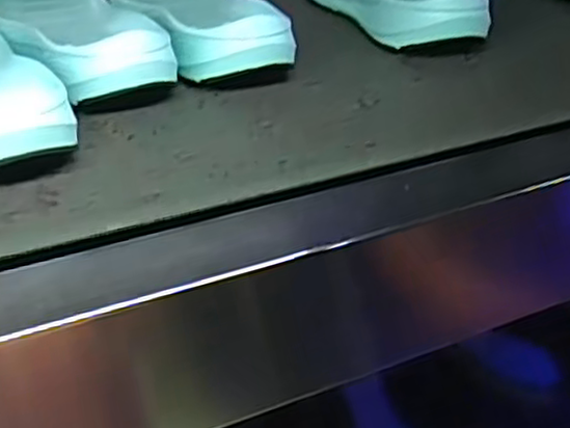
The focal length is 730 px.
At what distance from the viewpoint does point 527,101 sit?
49.2cm

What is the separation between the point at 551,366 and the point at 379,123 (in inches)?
21.17

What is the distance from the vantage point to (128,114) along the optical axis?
438 mm

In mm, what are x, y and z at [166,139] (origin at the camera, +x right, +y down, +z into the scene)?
(-67, -42, 414)

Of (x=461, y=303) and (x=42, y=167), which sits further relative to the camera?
(x=461, y=303)

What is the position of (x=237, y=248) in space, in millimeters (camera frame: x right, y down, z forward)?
(-21, 15, 319)

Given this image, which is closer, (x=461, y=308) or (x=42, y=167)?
(x=42, y=167)

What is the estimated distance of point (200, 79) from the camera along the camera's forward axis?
46.7 centimetres

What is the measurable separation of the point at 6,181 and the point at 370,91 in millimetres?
242

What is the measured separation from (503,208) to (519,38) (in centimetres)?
27.0

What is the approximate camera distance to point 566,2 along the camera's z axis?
697 mm

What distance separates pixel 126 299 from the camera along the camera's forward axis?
0.932 feet

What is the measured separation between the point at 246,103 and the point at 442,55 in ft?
0.549

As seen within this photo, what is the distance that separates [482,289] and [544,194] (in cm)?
12.7

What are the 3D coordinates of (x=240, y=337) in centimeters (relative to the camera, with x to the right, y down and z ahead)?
(-4.3, 11.9, 70.2)

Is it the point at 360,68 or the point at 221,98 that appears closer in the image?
the point at 221,98

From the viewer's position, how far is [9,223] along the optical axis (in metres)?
0.326

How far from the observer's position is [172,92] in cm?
47.1

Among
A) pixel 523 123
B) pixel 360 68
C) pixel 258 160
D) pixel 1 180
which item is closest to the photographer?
pixel 1 180

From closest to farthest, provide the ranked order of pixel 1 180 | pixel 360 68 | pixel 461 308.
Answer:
1. pixel 1 180
2. pixel 360 68
3. pixel 461 308

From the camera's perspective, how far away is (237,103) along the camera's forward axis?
1.524ft

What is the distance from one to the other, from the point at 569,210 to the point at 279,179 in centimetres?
55.6

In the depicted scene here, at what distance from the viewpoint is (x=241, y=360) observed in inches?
27.66
